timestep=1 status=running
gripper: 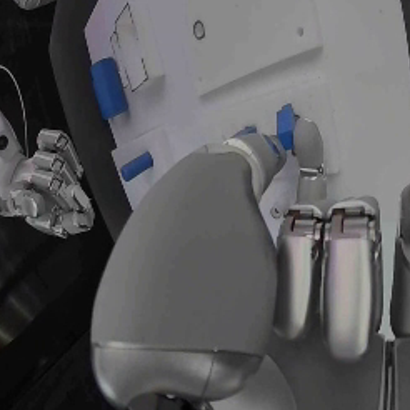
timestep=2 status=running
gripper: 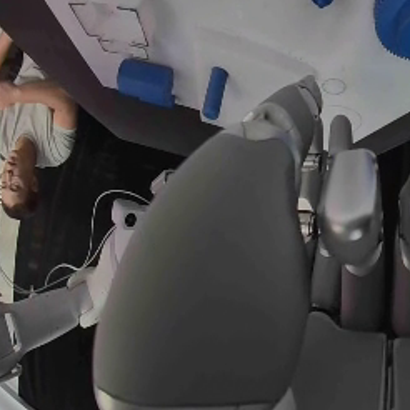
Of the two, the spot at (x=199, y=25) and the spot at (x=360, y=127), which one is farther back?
The spot at (x=360, y=127)

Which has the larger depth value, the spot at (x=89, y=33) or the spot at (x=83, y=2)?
The spot at (x=89, y=33)

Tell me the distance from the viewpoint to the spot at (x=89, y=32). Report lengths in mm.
169 mm

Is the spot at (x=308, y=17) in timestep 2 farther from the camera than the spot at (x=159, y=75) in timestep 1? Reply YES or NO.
NO

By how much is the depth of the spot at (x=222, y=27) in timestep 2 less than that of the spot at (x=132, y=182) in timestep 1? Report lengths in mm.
176 mm

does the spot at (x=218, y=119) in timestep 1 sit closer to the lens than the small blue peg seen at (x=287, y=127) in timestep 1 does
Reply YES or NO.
NO

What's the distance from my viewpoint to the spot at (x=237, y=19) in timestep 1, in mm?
128 mm

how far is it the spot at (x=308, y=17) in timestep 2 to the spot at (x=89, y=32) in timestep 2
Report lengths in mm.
183 mm

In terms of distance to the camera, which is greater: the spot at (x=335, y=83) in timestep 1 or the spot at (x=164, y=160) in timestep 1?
The spot at (x=164, y=160) in timestep 1

